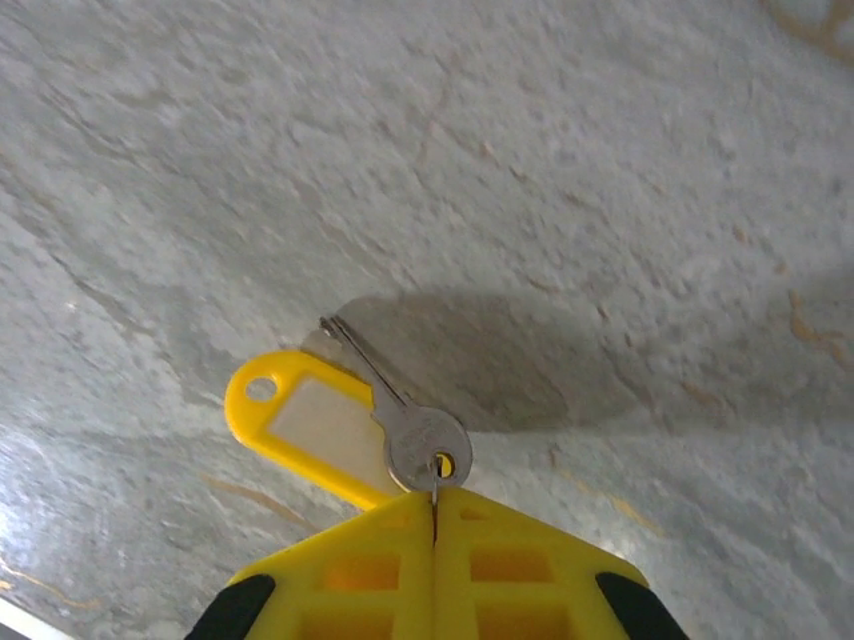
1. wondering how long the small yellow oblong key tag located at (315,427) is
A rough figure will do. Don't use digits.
thirty-six millimetres
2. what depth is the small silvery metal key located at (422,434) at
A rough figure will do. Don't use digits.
one hundred four millimetres
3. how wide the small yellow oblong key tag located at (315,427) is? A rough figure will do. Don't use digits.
twenty-two millimetres
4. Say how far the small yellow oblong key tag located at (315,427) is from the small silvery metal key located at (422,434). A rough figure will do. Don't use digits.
twenty-two millimetres
